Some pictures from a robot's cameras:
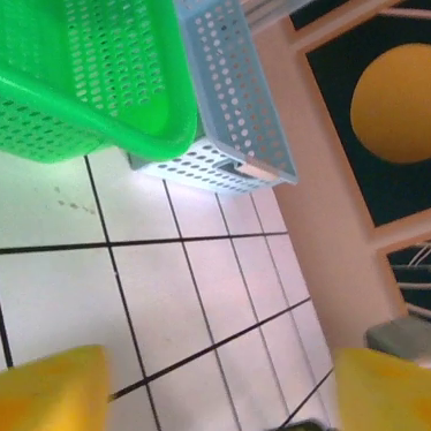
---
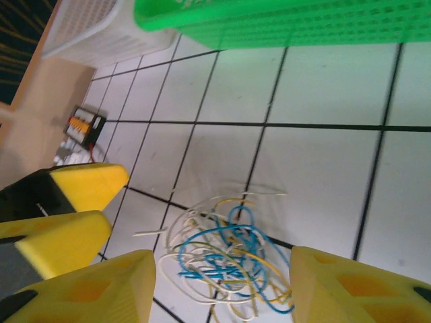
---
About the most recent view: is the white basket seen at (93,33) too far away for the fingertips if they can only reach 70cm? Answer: nope
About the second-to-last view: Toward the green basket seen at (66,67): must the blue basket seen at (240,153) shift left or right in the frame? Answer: left
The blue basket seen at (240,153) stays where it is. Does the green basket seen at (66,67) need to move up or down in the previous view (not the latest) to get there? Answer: down
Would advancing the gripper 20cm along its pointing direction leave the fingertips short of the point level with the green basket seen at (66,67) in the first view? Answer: yep
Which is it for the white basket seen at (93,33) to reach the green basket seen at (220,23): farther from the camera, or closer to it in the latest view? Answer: closer
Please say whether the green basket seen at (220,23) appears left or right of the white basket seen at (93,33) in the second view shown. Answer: right
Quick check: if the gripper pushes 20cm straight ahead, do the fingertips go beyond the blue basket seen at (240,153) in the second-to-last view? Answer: nope
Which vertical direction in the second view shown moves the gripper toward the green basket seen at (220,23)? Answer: up
